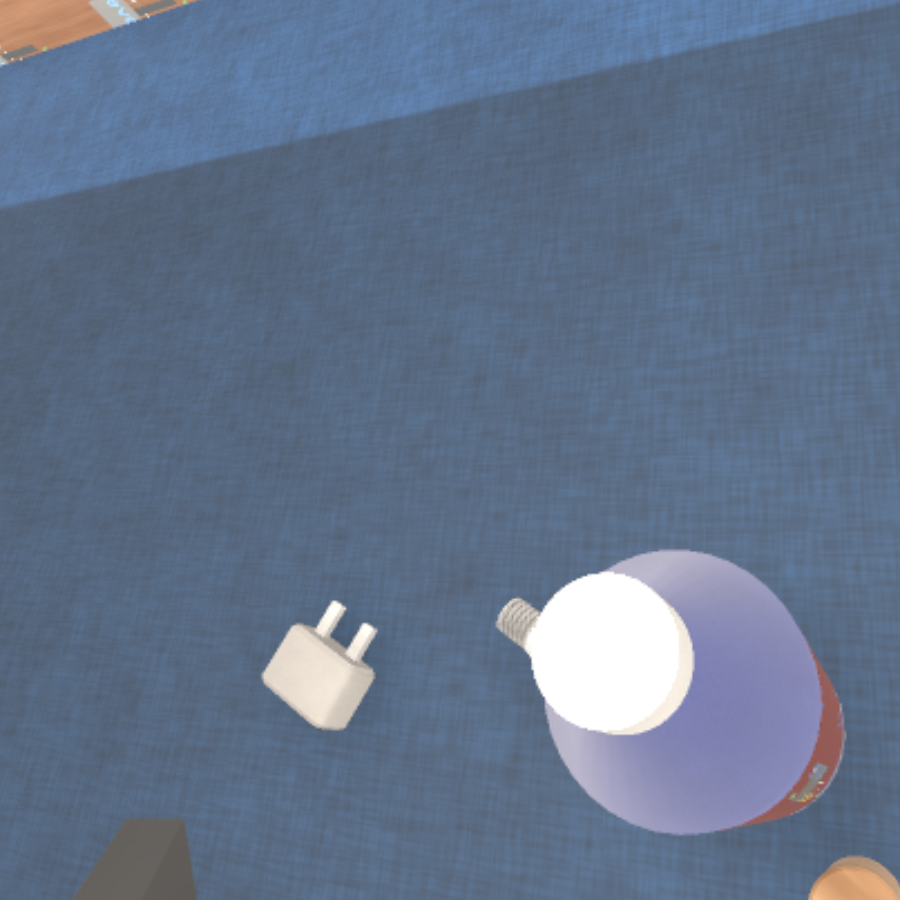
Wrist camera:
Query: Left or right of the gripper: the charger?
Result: Should be left.
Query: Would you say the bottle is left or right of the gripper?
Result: Right, no doubt.
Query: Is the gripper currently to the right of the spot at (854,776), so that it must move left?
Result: no
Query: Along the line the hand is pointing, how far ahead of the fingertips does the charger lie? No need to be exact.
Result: Still 27 centimetres.
